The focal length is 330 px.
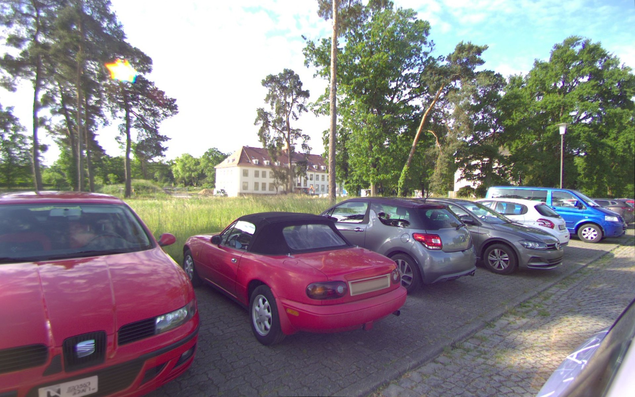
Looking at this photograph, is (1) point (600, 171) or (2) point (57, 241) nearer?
(2) point (57, 241)

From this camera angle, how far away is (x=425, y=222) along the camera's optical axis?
16.5ft

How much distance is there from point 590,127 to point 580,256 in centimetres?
5121

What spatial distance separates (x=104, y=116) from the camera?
41.8m

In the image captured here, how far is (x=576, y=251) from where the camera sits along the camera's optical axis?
957 centimetres

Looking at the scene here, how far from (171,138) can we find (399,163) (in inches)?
1235

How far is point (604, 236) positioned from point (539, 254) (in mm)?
7922

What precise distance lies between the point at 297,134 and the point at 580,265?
5171 cm

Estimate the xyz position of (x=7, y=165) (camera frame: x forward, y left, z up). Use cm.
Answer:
(7495, 6985, 649)

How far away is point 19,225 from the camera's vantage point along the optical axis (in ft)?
11.3

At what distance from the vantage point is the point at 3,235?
3.40 m

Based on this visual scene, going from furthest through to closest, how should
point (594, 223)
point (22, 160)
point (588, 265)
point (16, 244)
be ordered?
1. point (22, 160)
2. point (594, 223)
3. point (588, 265)
4. point (16, 244)

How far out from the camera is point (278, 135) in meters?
56.5

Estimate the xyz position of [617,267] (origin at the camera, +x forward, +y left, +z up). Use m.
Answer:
(7.47, -6.94, -1.59)

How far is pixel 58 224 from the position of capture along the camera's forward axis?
4.36m

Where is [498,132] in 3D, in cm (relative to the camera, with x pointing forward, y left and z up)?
(5175, -2926, 939)

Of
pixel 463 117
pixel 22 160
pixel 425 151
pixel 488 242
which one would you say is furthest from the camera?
pixel 22 160

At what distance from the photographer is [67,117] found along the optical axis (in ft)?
136

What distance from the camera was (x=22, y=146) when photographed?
75.8 metres

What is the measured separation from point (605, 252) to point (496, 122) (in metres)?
47.6

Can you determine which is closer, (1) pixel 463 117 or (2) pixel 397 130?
(1) pixel 463 117

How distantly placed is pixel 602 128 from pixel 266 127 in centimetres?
5715

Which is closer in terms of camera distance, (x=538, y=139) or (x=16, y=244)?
(x=16, y=244)
